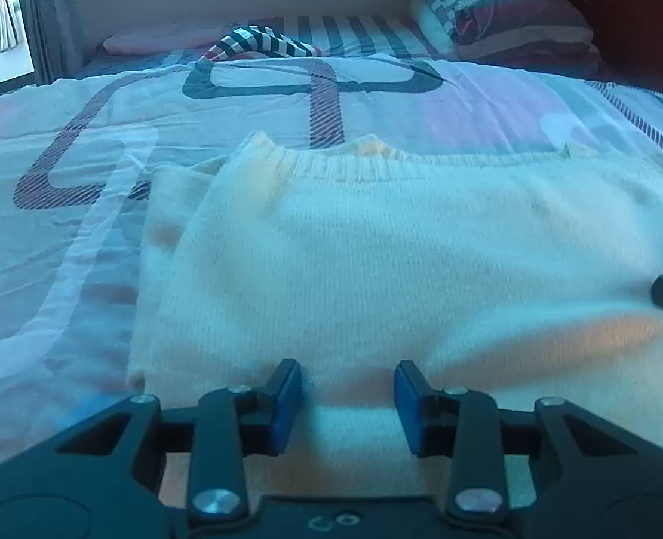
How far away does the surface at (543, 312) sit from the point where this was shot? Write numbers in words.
seventeen centimetres
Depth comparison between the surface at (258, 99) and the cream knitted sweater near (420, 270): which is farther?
the surface at (258, 99)
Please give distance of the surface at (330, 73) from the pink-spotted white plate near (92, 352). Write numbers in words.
no pink-spotted white plate in view
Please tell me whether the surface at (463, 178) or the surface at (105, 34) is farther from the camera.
the surface at (105, 34)
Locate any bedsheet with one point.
(32, 234)
